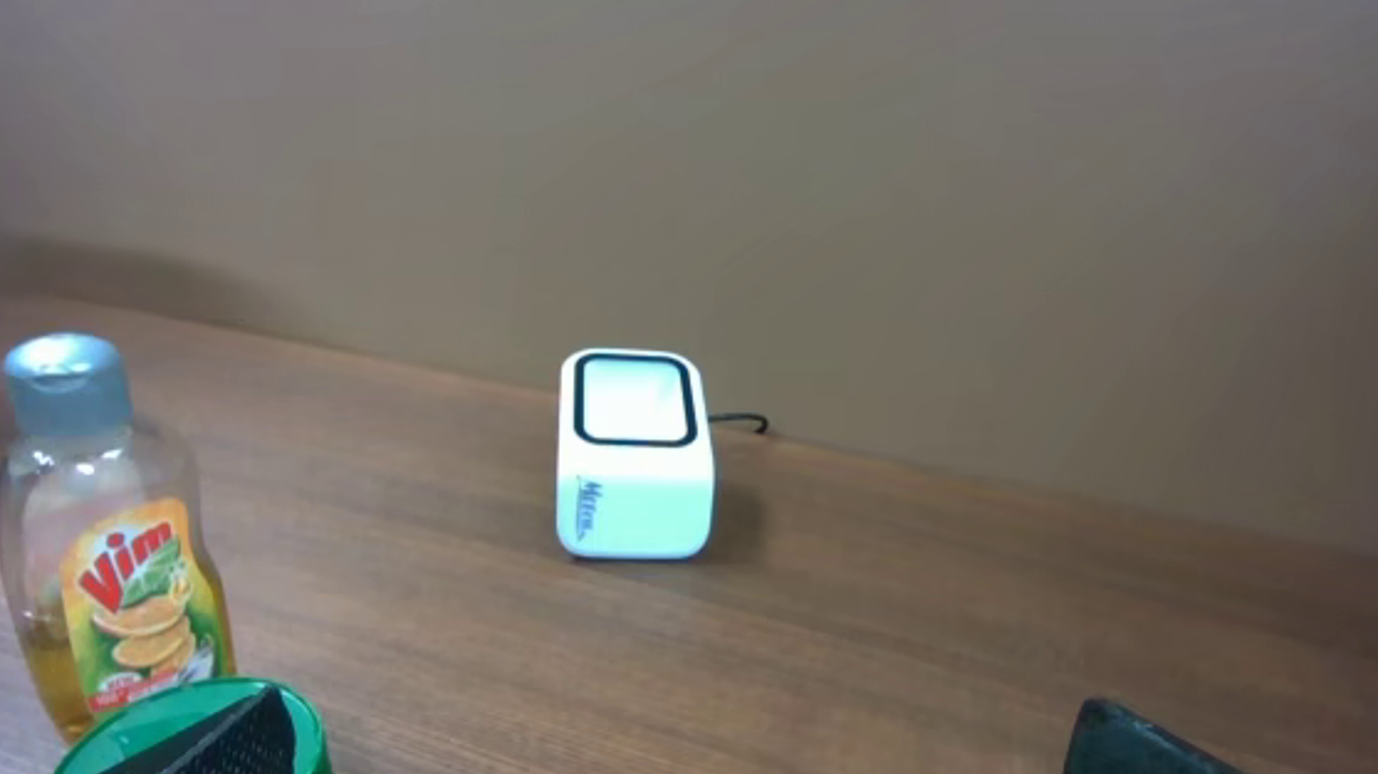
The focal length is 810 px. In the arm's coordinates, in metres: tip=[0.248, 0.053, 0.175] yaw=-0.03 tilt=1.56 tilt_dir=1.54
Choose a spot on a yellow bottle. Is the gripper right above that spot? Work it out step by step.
Yellow bottle: at (107, 567)
Where the gripper would land: below the picture
Gap right in the picture ≈ -0.185 m
Gap up in the picture ≈ 0.152 m
Picture right, in the arm's axes = (cos(yaw), sin(yaw)) = (cos(-0.03), sin(-0.03)) = (1.000, -0.030)
Picture up, in the arm's axes = (-sin(yaw), cos(yaw)) = (0.030, 1.000)
Move = gap right * picture right + gap up * picture up = -0.185 * (1.000, -0.030) + 0.152 * (0.030, 1.000) = (-0.180, 0.158) m
Target = tip + move = (0.248, 0.053) + (-0.180, 0.158) = (0.068, 0.211) m
Distance to move = sqrt((-0.180)^2 + 0.158^2) = 0.240 m
Lined up (within 0.02 m)? 0.240 >= 0.02, so no
